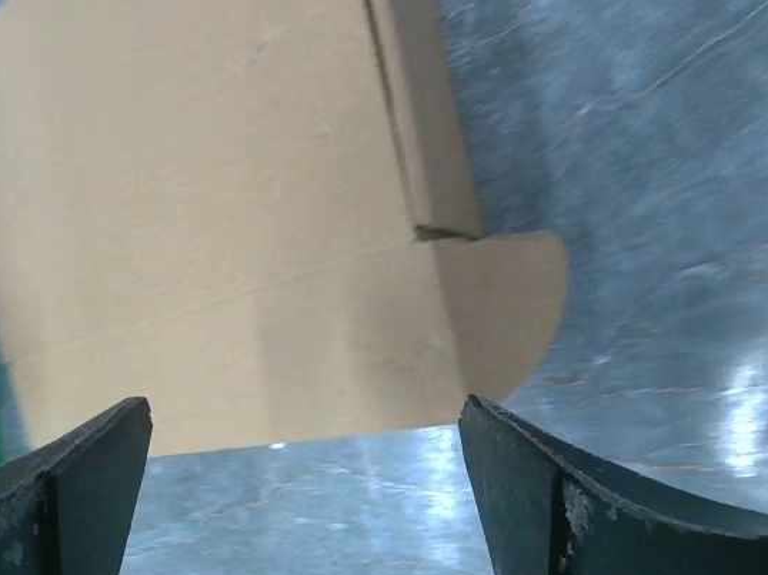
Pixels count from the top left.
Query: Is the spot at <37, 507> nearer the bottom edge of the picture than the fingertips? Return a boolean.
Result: true
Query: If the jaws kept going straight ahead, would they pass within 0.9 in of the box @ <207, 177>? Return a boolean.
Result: false
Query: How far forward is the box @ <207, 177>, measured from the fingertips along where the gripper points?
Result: ~4.2 in
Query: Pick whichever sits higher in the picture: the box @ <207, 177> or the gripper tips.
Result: the box @ <207, 177>
